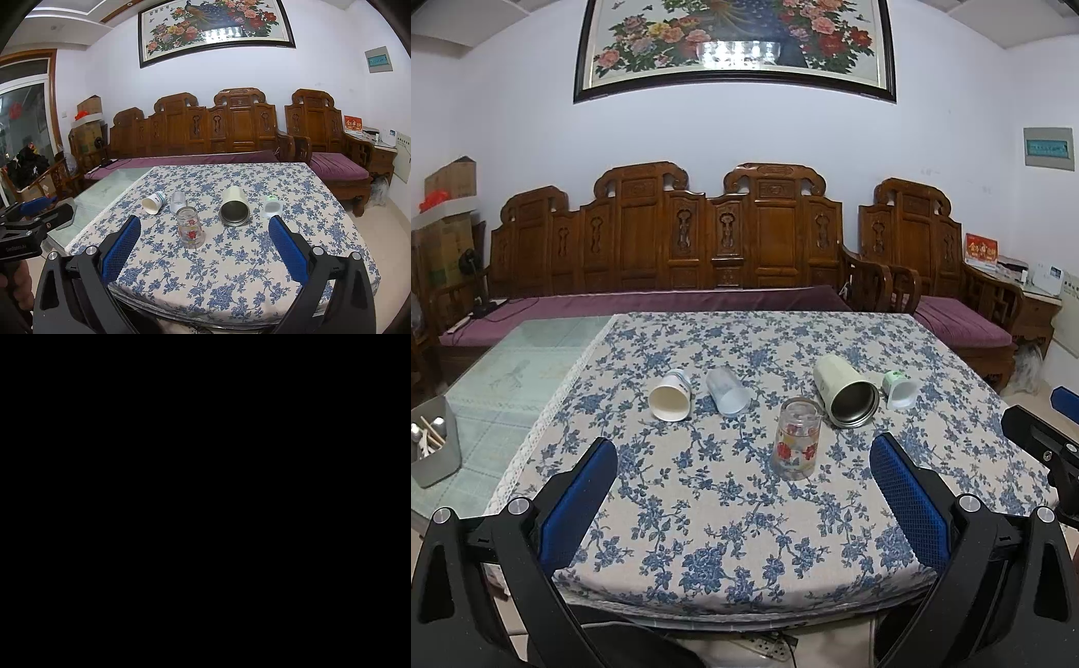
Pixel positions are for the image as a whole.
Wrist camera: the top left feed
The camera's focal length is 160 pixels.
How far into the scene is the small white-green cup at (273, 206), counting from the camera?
45.3 centimetres
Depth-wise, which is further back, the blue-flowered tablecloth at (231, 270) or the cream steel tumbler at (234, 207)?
the cream steel tumbler
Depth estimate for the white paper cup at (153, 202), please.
53.9 centimetres
